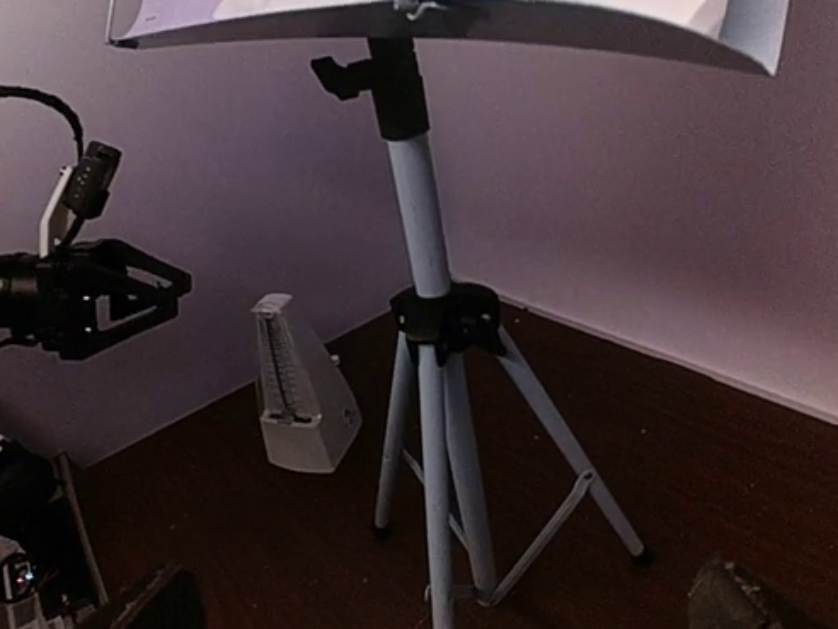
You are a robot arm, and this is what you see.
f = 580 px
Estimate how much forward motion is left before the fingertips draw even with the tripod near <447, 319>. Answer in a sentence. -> In the pointing direction, the distance still to close between the jaws and the tripod near <447, 319> is 20.4cm.
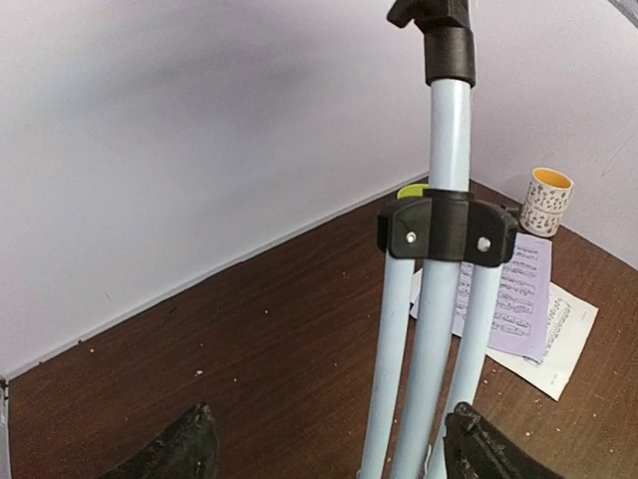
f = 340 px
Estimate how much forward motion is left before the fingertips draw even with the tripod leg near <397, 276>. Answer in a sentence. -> In the pointing direction, the distance still to close between the jaws and the tripod leg near <397, 276> is 6.5cm.
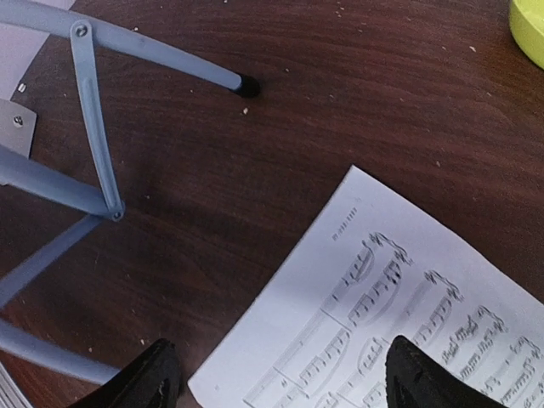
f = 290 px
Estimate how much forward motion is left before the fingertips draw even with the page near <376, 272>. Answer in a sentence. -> In the pointing direction, the distance still to close between the jaws and the page near <376, 272> is 8.3cm.
